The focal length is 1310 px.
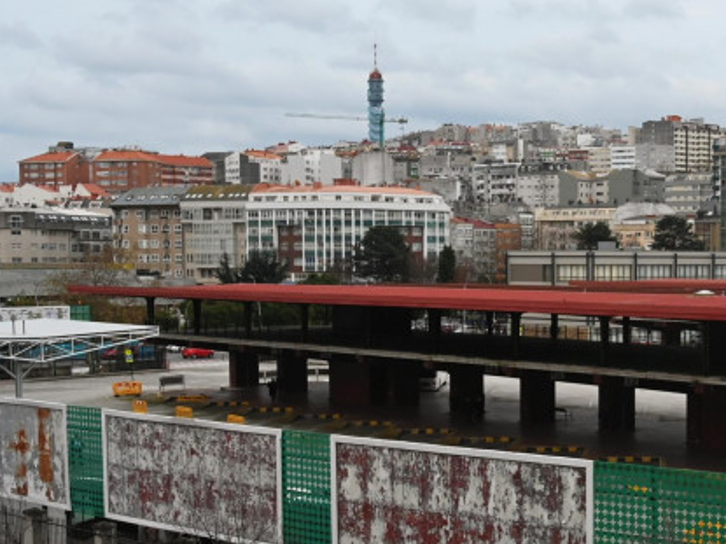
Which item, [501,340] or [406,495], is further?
[501,340]

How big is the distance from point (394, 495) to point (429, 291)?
39.8 metres

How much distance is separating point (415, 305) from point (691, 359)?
43.0 feet

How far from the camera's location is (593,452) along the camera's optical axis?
2344 inches

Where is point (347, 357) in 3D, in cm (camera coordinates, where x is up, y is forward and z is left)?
(-501, 7597, 91)

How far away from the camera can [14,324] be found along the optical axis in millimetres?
63571

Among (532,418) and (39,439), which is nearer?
(39,439)

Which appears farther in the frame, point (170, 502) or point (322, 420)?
point (322, 420)

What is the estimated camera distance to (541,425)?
69426 mm

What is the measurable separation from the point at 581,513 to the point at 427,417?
5011 cm

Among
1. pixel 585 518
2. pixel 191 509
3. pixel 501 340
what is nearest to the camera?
pixel 585 518

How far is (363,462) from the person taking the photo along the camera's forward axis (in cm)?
2743

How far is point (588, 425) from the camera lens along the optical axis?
69.4 metres

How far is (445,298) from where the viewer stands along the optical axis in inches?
2422

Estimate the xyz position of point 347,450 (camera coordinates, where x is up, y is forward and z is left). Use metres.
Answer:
(-3.81, 27.74, 0.33)

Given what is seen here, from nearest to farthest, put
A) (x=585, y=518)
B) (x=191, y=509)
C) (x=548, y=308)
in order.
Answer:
1. (x=585, y=518)
2. (x=191, y=509)
3. (x=548, y=308)

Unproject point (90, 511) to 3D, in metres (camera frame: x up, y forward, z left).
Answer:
(-6.10, 33.13, 6.94)

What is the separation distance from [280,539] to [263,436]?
7.65 ft

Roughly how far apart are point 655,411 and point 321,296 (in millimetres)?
21601

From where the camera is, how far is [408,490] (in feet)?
88.0

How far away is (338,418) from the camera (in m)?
74.7

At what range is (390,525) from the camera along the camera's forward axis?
88.5 feet

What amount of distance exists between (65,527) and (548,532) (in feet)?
48.9
